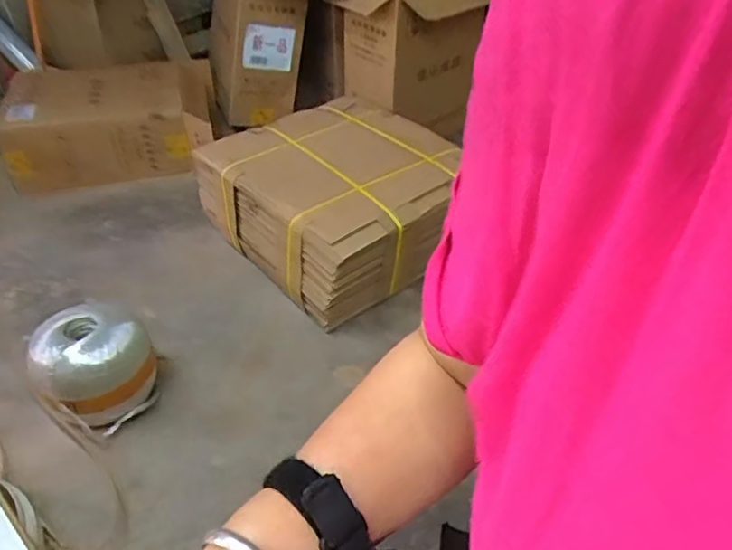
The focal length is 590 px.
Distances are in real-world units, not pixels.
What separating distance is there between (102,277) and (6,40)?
3.558 ft

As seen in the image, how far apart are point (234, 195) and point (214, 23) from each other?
0.844m

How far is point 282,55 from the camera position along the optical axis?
6.665 ft

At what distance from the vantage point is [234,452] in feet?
4.030

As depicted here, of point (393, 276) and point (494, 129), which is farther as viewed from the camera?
point (393, 276)

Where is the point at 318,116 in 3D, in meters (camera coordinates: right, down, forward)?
(-0.138, -0.463, 1.709)

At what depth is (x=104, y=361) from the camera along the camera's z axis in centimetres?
118.6

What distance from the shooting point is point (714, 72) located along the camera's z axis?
158 millimetres

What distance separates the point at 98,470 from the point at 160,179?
1022 millimetres

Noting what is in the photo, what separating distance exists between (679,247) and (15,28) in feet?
8.095

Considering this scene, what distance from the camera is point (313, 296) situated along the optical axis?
4.746ft

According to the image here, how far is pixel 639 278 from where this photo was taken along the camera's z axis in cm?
17.3

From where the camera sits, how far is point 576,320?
186mm

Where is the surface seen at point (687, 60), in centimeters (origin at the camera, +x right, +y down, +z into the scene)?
(8.8, -5.9, 16.1)

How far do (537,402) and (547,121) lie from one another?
9.5 centimetres

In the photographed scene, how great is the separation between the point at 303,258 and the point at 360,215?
0.170 meters

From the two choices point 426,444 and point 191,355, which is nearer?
point 426,444

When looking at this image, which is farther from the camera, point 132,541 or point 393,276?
point 393,276

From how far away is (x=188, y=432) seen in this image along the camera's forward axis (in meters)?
1.264

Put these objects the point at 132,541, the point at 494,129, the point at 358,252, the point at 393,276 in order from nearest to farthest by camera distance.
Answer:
the point at 494,129
the point at 132,541
the point at 358,252
the point at 393,276

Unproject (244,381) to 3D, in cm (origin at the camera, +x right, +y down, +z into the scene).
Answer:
(-28.5, 24.9, 137.2)

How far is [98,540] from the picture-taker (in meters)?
1.061

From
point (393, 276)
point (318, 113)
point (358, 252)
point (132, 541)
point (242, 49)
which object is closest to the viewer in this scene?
point (132, 541)
